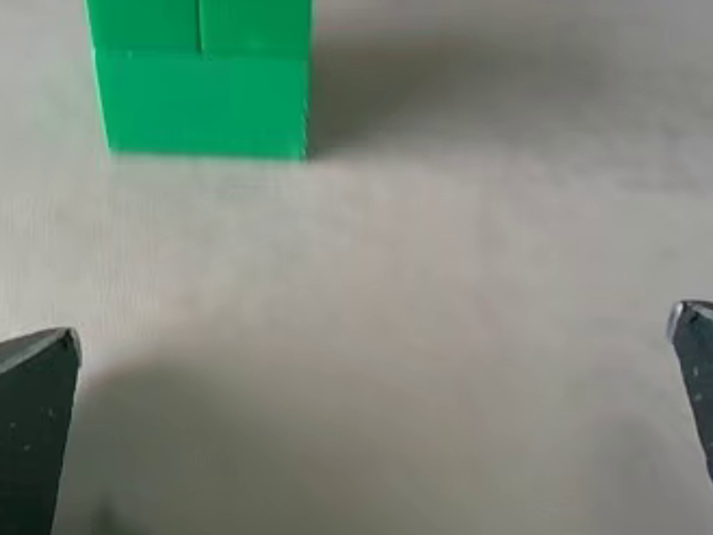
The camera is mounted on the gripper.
Operator: Of the surface at (657,3) and the surface at (646,492), which is a longer way from the camera?
Robot: the surface at (657,3)
Operator: Farther one, the surface at (133,416) or the surface at (295,96)?
Robot: the surface at (295,96)
Operator: What depth would a depth sensor at the camera report for the surface at (664,529)?
Robot: 3.8 in
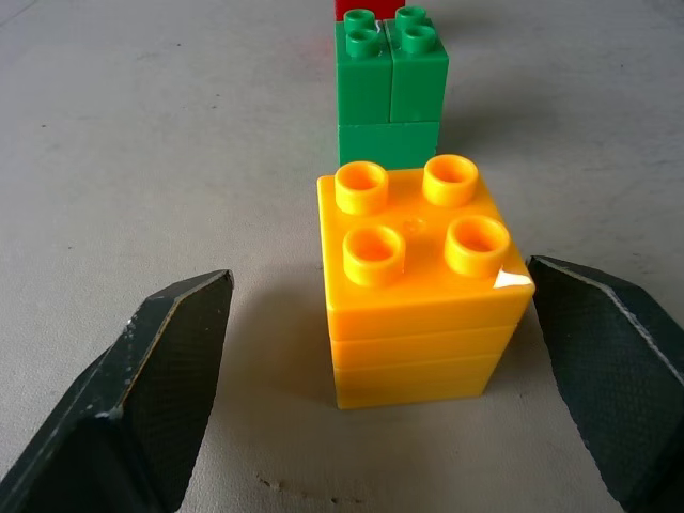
Operator: Of the surface at (359,345) and the surface at (233,330), which is a longer way from the camera?
Robot: the surface at (233,330)
Operator: Farther one, the surface at (270,216) or the surface at (421,379)?
Robot: the surface at (270,216)
Operator: What depth would a depth sensor at the camera report for the surface at (662,201)?
Robot: 4.9 in
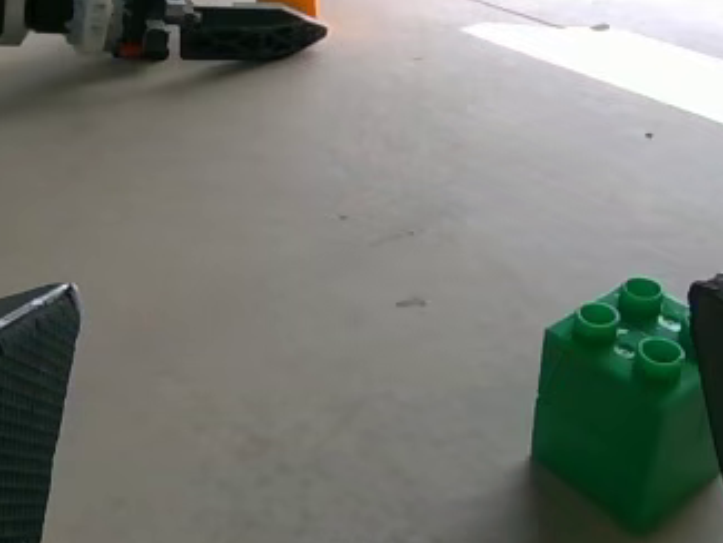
Operator: Of the surface at (481,176) and the surface at (684,403), which is a longer way from the camera?
Robot: the surface at (481,176)
Operator: Farther one, the surface at (172,92) or the surface at (514,205)?
Robot: the surface at (172,92)
Operator: What depth would a depth sensor at the camera report for the surface at (296,323)?
Robot: 10.1 in
